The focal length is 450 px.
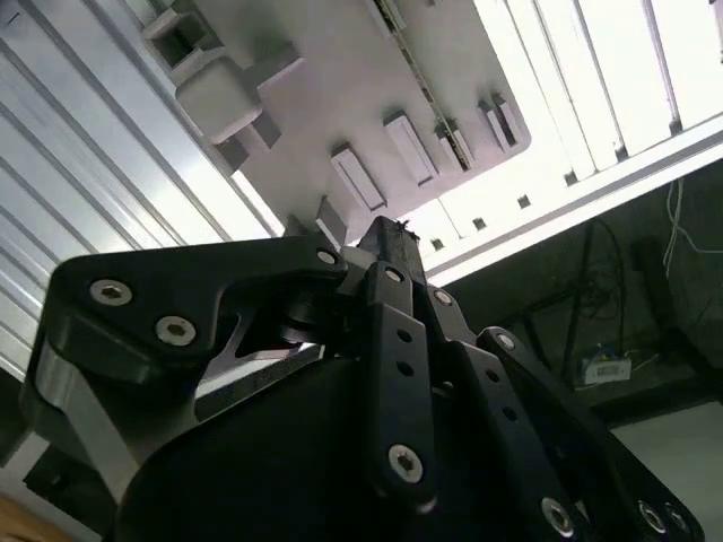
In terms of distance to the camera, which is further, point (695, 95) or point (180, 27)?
point (695, 95)

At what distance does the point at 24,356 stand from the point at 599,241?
134.0cm

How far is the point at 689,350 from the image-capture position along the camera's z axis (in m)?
1.394

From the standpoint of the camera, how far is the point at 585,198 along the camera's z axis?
0.365 meters

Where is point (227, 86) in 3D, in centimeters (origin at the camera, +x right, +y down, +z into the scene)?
(-5.8, -8.0, 19.4)

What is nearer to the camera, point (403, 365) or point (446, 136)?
point (403, 365)

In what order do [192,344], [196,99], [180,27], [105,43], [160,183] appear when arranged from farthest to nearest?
1. [160,183]
2. [105,43]
3. [180,27]
4. [196,99]
5. [192,344]

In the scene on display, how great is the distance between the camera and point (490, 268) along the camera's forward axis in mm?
1343

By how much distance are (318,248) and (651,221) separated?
141.6 cm

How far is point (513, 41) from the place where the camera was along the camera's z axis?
0.309 meters

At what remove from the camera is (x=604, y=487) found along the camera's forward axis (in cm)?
8.5

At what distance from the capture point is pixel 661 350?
146.6cm

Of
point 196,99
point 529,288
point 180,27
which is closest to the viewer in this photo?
point 196,99

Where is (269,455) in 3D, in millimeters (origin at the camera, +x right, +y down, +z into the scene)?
(-13, 27, 64)

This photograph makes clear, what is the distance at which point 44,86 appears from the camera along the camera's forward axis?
0.337 meters

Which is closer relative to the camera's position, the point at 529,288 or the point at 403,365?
the point at 403,365

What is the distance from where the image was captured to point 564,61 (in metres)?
0.314

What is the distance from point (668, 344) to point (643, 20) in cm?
145.7

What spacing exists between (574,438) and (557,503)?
0.106 feet

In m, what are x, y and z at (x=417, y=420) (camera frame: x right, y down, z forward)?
(0.009, 0.025, 0.072)

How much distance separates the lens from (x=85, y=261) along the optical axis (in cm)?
7.6

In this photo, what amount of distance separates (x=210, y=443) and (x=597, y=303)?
1537mm

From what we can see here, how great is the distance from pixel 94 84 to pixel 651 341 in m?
1.665
